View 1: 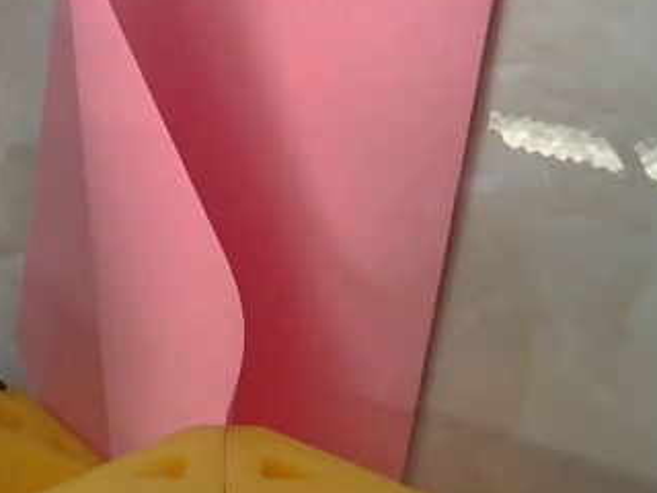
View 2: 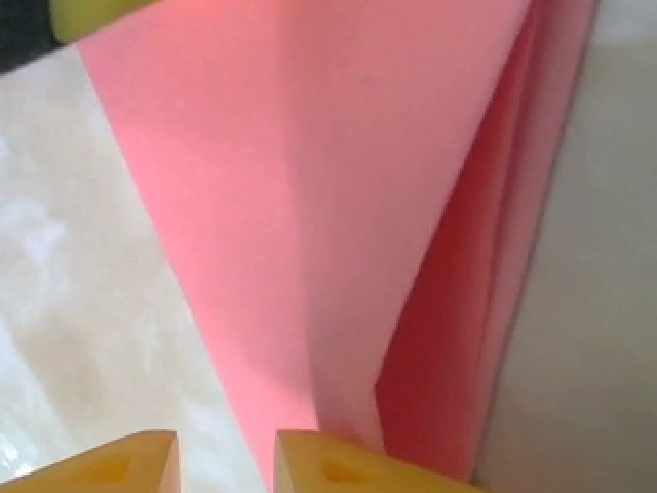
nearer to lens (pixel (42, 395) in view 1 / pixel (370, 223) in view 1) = pixel (370, 223) in view 1
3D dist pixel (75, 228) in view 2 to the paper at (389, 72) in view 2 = 0.069 m
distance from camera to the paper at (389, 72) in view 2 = 0.087 m
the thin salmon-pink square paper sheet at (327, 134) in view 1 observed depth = 0.102 m
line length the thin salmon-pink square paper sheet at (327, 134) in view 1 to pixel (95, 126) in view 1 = 0.050 m
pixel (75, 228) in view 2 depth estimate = 0.133 m
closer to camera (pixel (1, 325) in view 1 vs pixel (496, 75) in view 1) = pixel (496, 75) in view 1
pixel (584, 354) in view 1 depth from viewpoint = 0.085 m
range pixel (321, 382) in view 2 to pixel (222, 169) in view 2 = 0.030 m
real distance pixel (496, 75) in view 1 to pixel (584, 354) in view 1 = 0.030 m
